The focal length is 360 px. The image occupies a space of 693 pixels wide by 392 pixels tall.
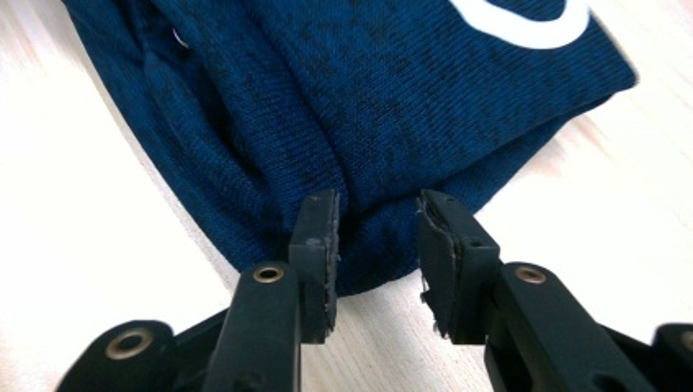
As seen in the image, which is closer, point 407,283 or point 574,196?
point 407,283

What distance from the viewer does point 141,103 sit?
0.408 feet

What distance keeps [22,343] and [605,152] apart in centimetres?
24.4

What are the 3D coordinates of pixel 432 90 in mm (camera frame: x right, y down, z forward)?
(28, -34, 112)

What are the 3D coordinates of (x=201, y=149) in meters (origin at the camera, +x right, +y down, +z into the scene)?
(-0.043, -0.014, 0.106)

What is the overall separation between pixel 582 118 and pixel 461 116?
9.7 cm

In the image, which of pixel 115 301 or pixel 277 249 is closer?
pixel 277 249

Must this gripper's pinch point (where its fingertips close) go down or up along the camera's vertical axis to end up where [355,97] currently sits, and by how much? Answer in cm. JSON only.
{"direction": "up", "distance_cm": 3.8}

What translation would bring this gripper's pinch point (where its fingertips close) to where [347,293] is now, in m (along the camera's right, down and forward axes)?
(-0.008, 0.026, 0.012)

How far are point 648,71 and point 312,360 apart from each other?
222 mm

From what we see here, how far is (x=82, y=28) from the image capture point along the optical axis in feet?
0.426

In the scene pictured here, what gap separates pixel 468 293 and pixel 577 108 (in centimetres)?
11.0

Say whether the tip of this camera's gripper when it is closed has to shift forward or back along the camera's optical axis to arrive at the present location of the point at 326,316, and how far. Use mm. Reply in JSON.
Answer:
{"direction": "back", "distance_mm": 36}

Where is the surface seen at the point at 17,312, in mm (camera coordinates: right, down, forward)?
(-107, 38, 115)

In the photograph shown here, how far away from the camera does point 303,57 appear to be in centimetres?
10.4

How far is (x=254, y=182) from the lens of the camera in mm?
105

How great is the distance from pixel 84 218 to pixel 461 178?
5.39 inches

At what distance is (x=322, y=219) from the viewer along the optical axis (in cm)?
7.9

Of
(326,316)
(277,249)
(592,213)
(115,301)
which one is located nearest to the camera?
(326,316)

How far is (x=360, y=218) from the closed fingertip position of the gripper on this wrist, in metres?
0.005

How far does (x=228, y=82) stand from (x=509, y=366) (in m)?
0.094

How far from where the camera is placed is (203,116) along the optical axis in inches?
4.31

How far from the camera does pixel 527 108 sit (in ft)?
0.405

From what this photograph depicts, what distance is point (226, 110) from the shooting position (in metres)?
0.112

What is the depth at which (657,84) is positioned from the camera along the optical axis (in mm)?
186

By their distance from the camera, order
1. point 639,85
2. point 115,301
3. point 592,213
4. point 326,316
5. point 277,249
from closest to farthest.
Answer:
point 326,316 < point 277,249 < point 115,301 < point 592,213 < point 639,85
